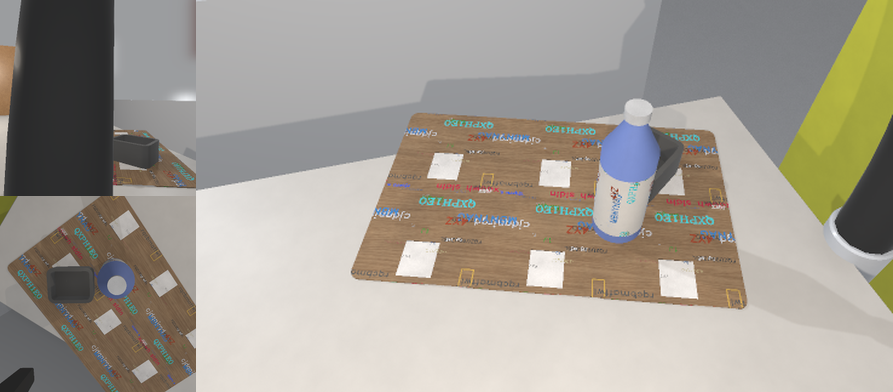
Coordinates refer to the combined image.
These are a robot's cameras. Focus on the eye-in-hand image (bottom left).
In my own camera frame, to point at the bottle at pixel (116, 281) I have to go up.
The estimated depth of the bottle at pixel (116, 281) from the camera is 14 in.
